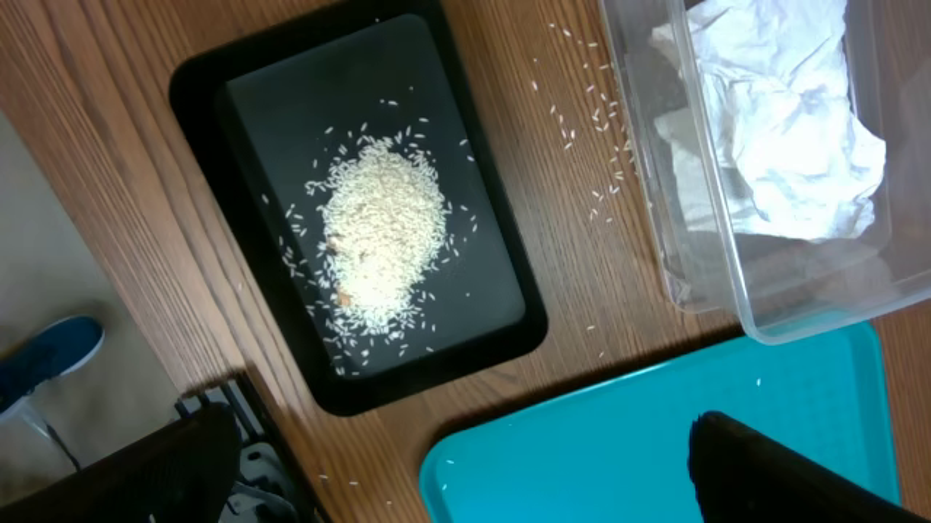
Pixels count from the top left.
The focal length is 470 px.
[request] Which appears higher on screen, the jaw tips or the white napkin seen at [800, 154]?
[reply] The white napkin seen at [800, 154]
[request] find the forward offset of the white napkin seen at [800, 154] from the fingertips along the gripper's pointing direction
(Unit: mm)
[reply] Roughly 257 mm
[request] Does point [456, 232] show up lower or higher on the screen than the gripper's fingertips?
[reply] Higher
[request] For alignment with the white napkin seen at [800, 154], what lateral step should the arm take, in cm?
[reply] Right 23.3 cm
